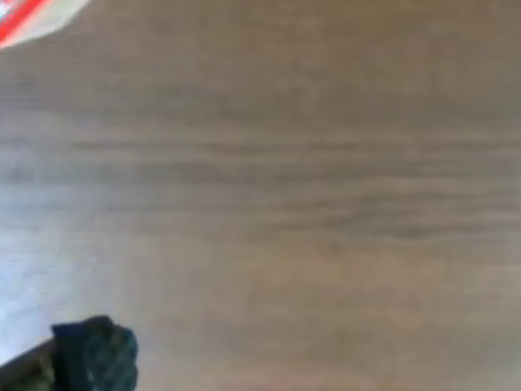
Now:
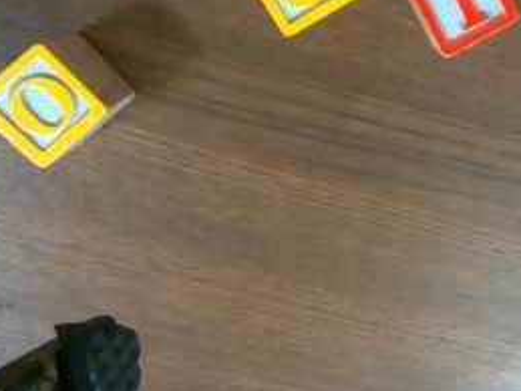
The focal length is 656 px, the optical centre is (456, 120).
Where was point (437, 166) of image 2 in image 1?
[129, 181]
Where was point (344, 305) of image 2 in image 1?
hidden
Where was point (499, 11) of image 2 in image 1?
out of view
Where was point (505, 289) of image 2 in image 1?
[281, 315]
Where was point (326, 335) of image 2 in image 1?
out of view
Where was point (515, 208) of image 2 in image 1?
[255, 214]
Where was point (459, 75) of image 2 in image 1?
[111, 58]
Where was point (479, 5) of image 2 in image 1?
out of view
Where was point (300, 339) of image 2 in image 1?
out of view
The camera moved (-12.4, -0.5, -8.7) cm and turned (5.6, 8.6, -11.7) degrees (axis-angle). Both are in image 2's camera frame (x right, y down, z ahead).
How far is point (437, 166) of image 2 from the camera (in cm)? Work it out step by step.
Match in image 1: (129, 181)
Lens distortion: small
Corrected for the turn = (129, 181) rotated by (-5.6, -8.6, 11.7) degrees = (-22, 169)
Disparity in x = -22 - 437 = -459 px
Pixels from centre = -22 - 456 = -478 px
Depth = (focal length × move right - pixels from centre × move ahead) / disparity = (656 × (-12.4) - (-478) × (-8.7)) / (-459) = (-8134.4 - 4158.6) / (-459) = -12293 / (-459) = 26.8 cm
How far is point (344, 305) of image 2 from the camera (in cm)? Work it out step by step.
Match in image 1: hidden, so can't triangulate
Depth ≈ 27.4 cm
